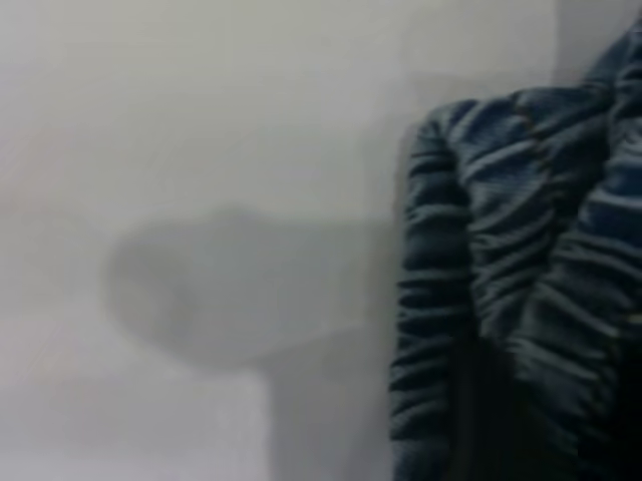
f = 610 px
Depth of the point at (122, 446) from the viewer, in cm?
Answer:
14.6 cm
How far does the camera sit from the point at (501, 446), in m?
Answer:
0.086 m
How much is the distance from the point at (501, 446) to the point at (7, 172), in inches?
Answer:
5.0 in
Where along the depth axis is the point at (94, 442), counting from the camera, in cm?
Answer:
14.5 cm
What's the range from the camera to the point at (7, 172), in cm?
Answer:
14.8 cm
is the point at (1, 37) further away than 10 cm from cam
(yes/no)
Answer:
yes
